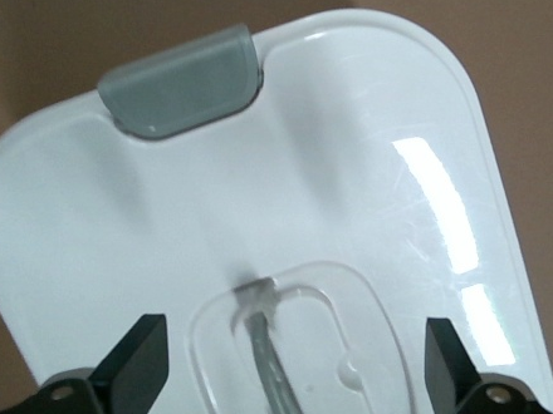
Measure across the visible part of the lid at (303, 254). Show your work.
True size ≈ 25.0 cm
Opposite edges: (19, 347), (501, 191)
Apparent size = sqrt((501 - 19)^2 + (347 - 191)^2) = 507 px
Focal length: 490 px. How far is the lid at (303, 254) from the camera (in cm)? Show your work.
Distance = focal length * true size / apparent size = 490 * 25.0 / 507 = 24.2 cm
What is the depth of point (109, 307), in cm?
23.9
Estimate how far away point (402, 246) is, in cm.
24.0
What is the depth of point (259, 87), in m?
0.213
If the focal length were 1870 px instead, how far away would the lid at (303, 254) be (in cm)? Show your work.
Distance = focal length * true size / apparent size = 1870 * 25.0 / 507 = 92.2 cm
